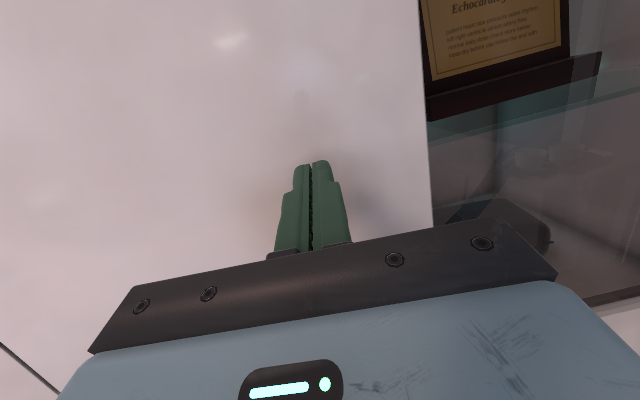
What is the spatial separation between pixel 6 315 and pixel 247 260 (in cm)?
25.4

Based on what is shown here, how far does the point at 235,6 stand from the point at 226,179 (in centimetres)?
12.3

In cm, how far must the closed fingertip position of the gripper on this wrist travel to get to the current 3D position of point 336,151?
5.7

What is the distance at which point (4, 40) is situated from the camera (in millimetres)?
155

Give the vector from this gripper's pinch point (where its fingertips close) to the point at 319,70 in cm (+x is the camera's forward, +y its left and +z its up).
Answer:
(2.3, -0.3, 8.1)

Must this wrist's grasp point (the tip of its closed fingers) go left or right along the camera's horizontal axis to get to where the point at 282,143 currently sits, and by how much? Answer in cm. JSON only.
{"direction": "left", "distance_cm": 2.8}

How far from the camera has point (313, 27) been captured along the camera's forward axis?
16.5 centimetres

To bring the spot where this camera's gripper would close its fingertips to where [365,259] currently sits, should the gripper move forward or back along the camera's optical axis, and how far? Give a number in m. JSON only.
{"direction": "back", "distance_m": 0.091}

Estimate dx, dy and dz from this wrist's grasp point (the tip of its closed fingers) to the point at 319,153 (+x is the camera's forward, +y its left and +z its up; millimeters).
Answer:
(47, -3, 24)

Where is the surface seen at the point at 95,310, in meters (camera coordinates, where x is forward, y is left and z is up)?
(0.245, 0.234, -0.115)

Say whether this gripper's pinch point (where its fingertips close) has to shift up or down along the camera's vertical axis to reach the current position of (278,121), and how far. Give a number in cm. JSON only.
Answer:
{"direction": "up", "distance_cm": 4.7}

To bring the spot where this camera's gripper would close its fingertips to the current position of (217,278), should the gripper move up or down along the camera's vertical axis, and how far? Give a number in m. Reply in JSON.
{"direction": "down", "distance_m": 0.038}

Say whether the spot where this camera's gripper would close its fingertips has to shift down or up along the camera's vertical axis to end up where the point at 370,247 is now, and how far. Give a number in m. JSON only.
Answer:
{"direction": "down", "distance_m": 0.028}

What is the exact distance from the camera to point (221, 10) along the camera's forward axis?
15.7 centimetres

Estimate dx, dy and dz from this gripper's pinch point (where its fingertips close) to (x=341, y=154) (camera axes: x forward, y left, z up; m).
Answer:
(0.049, -0.022, 0.023)

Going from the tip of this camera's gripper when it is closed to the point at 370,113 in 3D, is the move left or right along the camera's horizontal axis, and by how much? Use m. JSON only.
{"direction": "right", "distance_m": 0.044}

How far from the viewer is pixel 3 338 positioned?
251mm

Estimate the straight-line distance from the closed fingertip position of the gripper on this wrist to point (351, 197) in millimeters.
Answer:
73

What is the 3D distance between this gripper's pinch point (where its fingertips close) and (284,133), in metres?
0.060

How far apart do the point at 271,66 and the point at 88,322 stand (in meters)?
0.321
